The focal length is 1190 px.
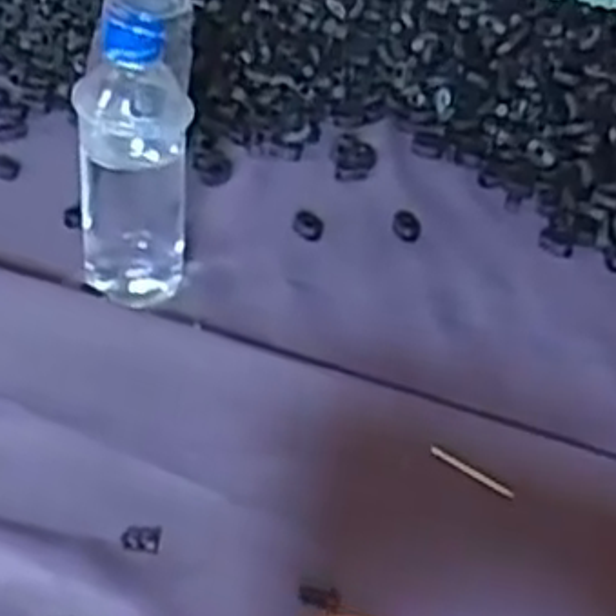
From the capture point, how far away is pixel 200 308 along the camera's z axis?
67.9cm

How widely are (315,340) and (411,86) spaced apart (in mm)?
320

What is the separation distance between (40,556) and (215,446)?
4.05 inches

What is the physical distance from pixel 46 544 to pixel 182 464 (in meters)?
0.078

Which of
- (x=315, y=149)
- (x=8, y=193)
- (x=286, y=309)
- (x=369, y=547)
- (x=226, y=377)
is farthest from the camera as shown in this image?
(x=315, y=149)

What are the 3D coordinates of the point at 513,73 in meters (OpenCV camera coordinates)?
(0.157, -0.179, 0.909)

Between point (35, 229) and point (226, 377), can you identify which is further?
point (35, 229)

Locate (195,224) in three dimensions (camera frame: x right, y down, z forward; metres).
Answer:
(-0.074, -0.055, 0.768)

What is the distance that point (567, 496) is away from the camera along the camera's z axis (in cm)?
58.6

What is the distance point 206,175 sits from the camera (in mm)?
822

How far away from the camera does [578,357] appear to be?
2.277ft

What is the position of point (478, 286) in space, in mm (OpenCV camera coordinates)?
(107, -14, 750)

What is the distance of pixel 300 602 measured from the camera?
0.512 meters

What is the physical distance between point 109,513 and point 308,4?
560mm

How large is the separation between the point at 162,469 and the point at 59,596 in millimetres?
87

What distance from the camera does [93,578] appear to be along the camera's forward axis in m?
0.507

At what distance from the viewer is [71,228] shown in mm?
748

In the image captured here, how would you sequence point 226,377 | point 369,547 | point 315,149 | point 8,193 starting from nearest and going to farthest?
point 369,547 < point 226,377 < point 8,193 < point 315,149

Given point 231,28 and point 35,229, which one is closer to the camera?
point 35,229

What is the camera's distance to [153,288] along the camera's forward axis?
71.7 centimetres

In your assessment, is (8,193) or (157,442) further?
(8,193)

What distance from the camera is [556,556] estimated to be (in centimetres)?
55.8

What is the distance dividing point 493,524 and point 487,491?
0.069 ft
